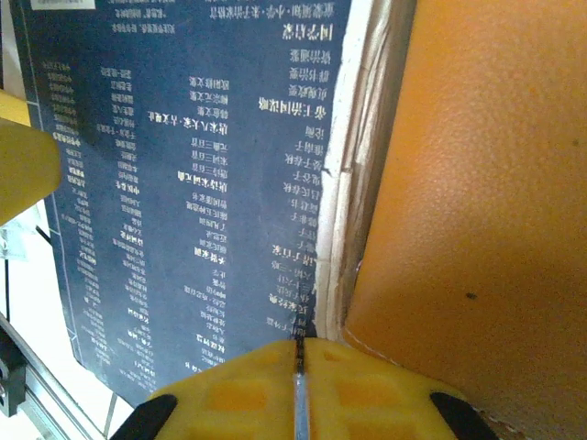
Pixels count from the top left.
### Guess how far the spot at <375, 296> is from the lens. [cm] Round it.
7 centimetres

### Is the spot at <345, 407> nearer to the point the photo was taken from than the spot at <26, 115>? Yes or no?
yes

### depth from camera for the spot at <527, 406>
[cm] Round it.
6 centimetres

### What's the length of the vector from the spot at <227, 22> to the spot at <26, 115>? [cm] Round it.
11 centimetres

